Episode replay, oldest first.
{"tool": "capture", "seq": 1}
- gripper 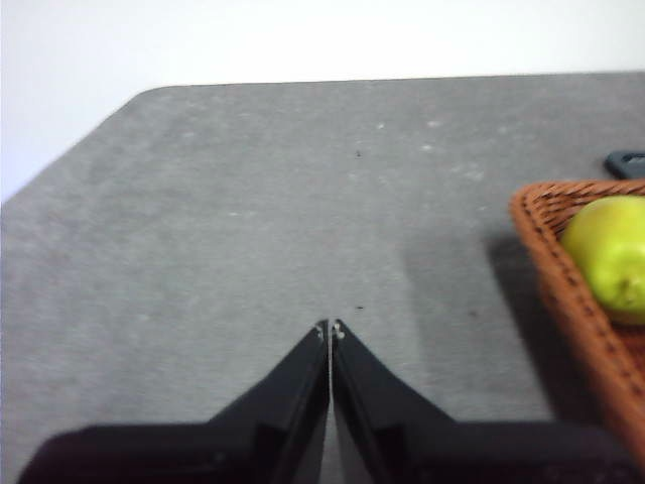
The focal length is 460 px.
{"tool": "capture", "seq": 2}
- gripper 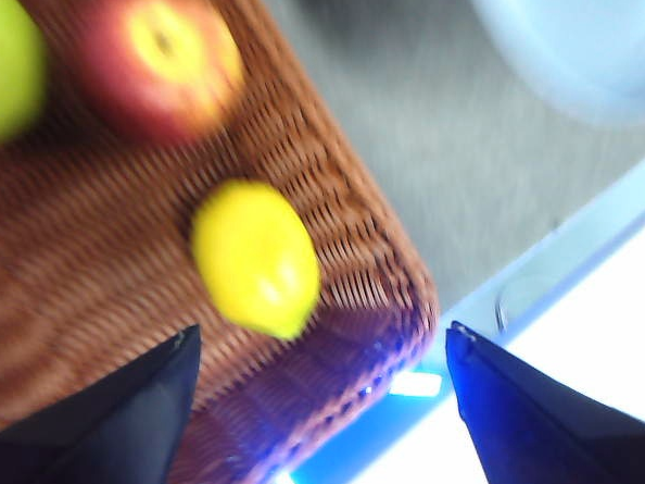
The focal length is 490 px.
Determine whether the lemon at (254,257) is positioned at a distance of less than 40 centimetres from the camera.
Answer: yes
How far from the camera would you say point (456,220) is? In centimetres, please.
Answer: 34.0 centimetres
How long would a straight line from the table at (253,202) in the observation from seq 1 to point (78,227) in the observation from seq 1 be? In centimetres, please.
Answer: 15.3 centimetres
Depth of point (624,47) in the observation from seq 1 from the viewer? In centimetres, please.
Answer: 71.0 centimetres
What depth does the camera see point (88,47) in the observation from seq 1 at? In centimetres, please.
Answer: 70.5 centimetres
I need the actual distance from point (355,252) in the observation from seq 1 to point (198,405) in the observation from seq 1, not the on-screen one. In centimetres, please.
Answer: 16.4 centimetres
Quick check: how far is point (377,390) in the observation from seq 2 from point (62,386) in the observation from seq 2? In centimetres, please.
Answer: 15.6 centimetres
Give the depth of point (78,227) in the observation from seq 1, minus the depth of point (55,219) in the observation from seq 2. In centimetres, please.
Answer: 15.1 centimetres
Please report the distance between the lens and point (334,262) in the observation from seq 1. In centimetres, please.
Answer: 35.0 centimetres
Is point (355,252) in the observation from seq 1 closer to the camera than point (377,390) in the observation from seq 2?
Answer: no
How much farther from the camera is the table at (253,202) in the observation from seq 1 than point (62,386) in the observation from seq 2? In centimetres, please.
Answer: 18.1 centimetres
